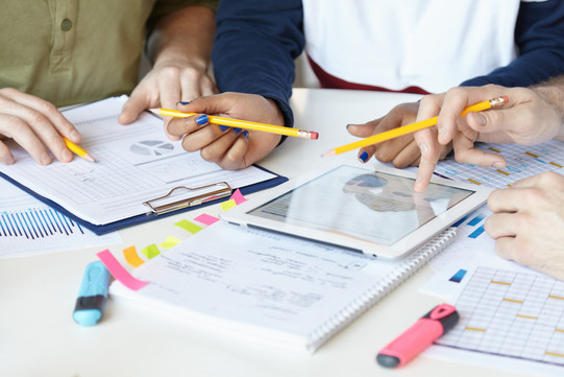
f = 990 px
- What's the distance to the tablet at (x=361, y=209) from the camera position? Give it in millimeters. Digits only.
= 891
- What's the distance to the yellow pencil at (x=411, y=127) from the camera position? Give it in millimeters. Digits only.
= 927
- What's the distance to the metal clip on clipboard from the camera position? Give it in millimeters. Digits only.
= 946
